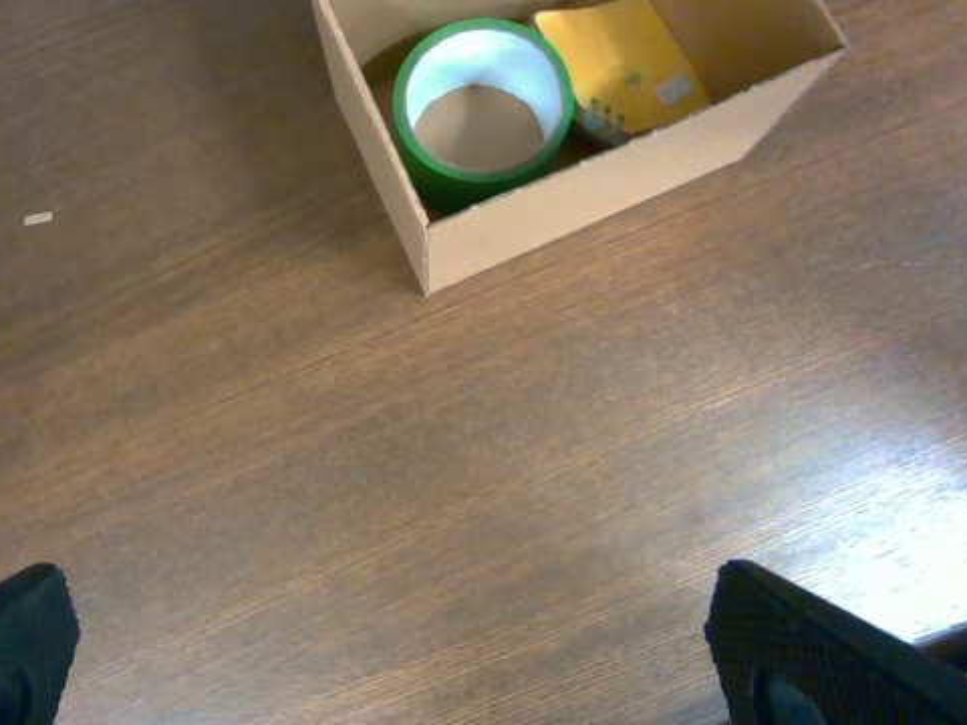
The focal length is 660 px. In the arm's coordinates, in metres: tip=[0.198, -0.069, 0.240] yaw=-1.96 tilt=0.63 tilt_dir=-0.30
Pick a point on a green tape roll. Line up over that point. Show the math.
Green tape roll: pixel (486, 51)
Going straight down, the gripper lands at: (430, 511)
Offset right in the picture: about 0.030 m
Offset up in the picture: about 0.243 m
Picture right, in the arm's axes = (cos(yaw), sin(yaw)) = (cos(-1.96), sin(-1.96)) = (-0.379, -0.925)
Picture up, in the arm's axes = (-sin(yaw), cos(yaw)) = (0.925, -0.379)
Move = offset right * picture right + offset up * picture up = 0.030 * (-0.379, -0.925) + 0.243 * (0.925, -0.379) = (0.213, -0.120) m
New position = tip + move = (0.198, -0.069) + (0.213, -0.120) = (0.411, -0.189) m
Length of the move = sqrt(0.213^2 + (-0.120)^2) = 0.244 m
Lined up before the move (within 0.02 m)? 0.244 >= 0.02, so no
